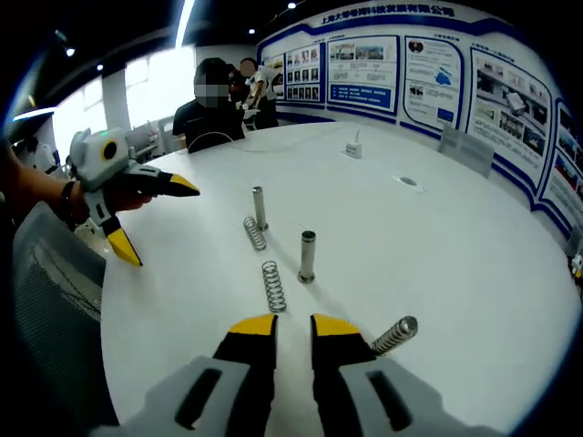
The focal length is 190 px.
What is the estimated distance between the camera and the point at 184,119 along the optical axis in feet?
2.472

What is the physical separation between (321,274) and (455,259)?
19.6 cm

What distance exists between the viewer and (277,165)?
426 mm

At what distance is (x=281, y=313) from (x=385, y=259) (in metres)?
0.132

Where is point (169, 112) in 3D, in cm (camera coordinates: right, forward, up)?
(-281.6, 308.3, 252.8)

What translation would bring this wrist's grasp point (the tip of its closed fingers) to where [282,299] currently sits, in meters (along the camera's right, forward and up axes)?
(-0.015, 0.041, -0.007)

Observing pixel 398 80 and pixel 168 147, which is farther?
pixel 398 80

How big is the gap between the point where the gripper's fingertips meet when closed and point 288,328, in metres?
0.035

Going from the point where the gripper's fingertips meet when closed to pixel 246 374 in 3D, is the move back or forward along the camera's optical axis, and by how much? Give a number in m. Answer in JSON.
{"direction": "back", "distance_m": 0.078}

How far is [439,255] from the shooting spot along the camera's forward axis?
0.203m

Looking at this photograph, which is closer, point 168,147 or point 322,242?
point 322,242

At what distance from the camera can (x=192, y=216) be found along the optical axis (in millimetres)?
274

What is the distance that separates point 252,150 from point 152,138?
3.996 meters

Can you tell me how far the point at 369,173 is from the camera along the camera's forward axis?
15.57 inches

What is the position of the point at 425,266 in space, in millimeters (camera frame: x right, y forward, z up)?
(161, 192, -51)

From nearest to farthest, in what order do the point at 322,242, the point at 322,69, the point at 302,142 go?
1. the point at 322,242
2. the point at 302,142
3. the point at 322,69

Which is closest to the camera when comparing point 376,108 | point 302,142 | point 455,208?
point 455,208

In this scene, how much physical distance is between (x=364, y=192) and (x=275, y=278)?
0.230 meters

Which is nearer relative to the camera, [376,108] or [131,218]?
[131,218]

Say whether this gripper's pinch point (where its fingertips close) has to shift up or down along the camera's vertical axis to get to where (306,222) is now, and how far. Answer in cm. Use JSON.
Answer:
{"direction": "up", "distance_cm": 6.4}

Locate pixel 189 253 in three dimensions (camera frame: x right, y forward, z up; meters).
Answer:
(-0.132, 0.211, -0.036)

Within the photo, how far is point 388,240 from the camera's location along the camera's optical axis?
0.229m

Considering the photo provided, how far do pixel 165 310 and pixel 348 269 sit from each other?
19.9cm

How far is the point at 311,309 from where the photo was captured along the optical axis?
0.527 ft

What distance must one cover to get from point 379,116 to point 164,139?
2319 mm

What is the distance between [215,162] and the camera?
0.467 metres

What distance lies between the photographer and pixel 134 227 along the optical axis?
9.91 inches
